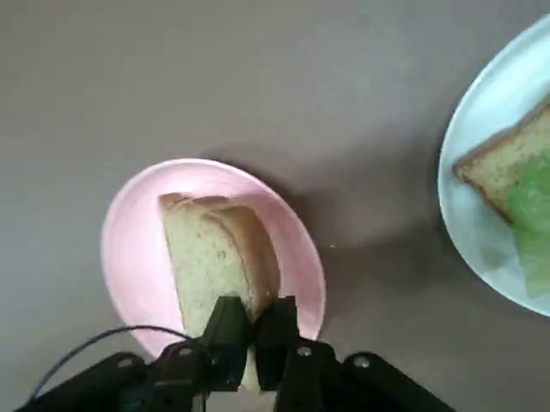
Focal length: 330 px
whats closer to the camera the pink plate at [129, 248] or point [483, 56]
point [483, 56]
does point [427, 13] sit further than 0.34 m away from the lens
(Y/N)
N
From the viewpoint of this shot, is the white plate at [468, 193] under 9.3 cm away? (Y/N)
N
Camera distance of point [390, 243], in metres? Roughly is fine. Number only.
0.24
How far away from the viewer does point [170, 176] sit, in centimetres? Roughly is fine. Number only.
26
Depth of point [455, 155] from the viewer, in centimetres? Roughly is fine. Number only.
20
